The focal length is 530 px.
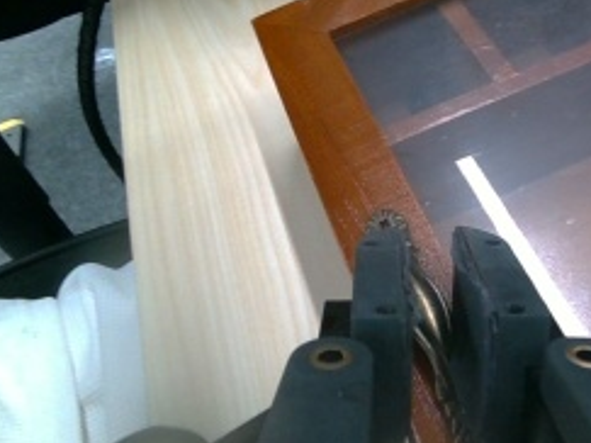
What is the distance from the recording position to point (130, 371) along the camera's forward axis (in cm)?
26.0

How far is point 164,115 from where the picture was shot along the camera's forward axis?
275 millimetres

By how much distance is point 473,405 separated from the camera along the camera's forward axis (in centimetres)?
8.1

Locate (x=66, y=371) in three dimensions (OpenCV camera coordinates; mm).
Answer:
(-109, 73, 274)

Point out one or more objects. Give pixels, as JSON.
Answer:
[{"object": "small brass clasp", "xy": [426, 312]}]

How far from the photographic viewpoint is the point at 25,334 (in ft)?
0.976

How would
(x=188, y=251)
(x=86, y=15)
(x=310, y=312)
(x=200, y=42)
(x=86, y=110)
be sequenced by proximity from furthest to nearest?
(x=86, y=110), (x=86, y=15), (x=200, y=42), (x=188, y=251), (x=310, y=312)

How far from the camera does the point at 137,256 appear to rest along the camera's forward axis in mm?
233

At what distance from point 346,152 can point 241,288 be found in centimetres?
7.5

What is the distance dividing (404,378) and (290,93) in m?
0.119

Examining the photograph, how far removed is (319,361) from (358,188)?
0.274 feet

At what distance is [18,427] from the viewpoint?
0.253 metres

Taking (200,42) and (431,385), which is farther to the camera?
(200,42)

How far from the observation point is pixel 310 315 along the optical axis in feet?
0.625

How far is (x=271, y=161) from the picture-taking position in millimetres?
235

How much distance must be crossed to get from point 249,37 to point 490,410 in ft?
0.824

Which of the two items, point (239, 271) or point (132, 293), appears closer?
point (239, 271)

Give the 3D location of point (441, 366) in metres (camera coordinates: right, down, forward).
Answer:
(0.027, 0.026, 0.093)
